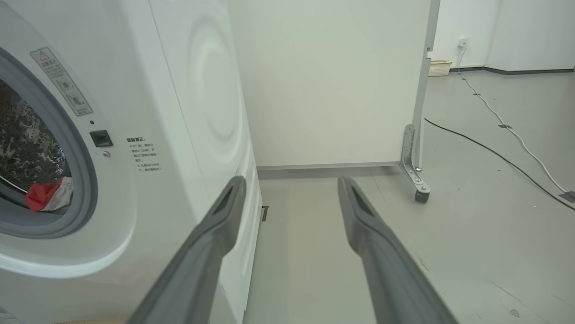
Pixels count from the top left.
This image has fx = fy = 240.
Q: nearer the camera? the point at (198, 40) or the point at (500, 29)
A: When the point at (198, 40) and the point at (500, 29) are compared by distance to the camera, the closer is the point at (198, 40).
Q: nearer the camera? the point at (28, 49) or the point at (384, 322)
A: When the point at (28, 49) and the point at (384, 322) are compared by distance to the camera, the closer is the point at (384, 322).
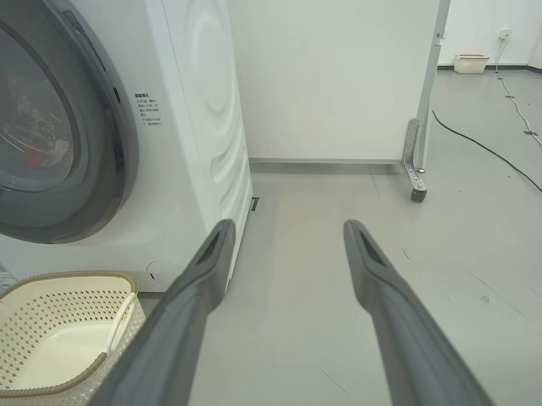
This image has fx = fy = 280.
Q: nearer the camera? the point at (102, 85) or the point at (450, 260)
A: When the point at (102, 85) and the point at (450, 260) are compared by distance to the camera, the closer is the point at (102, 85).
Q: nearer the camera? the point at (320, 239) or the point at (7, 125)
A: When the point at (320, 239) and the point at (7, 125) are compared by distance to the camera, the closer is the point at (7, 125).
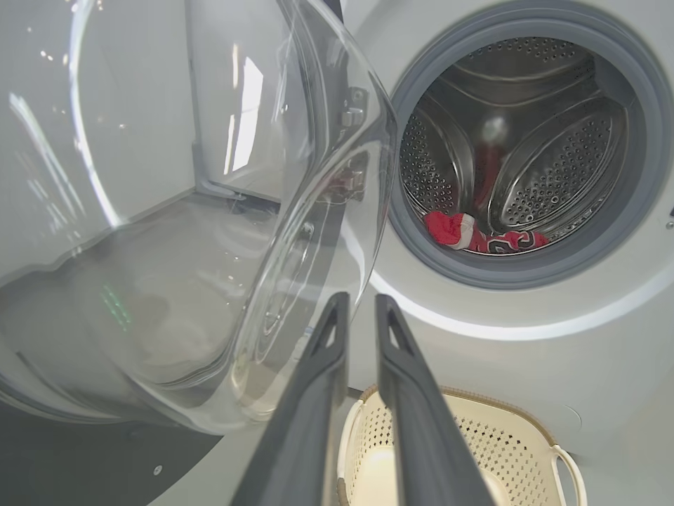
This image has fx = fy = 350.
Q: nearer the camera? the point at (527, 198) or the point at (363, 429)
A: When the point at (527, 198) and the point at (363, 429) are compared by distance to the camera, the closer is the point at (363, 429).
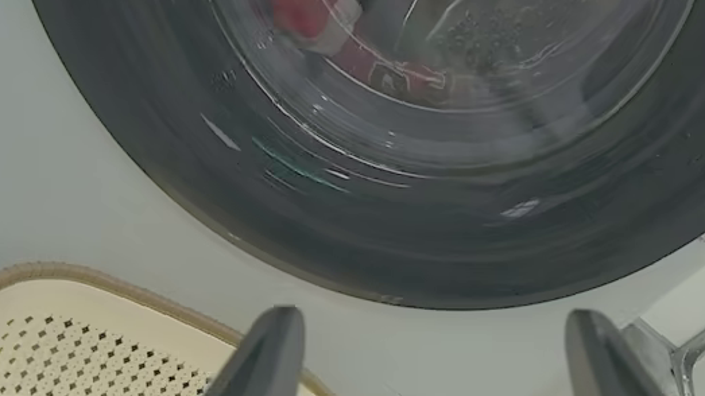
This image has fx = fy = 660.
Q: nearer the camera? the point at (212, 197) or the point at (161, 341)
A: When the point at (212, 197) and the point at (161, 341) are compared by distance to the camera, the closer is the point at (212, 197).
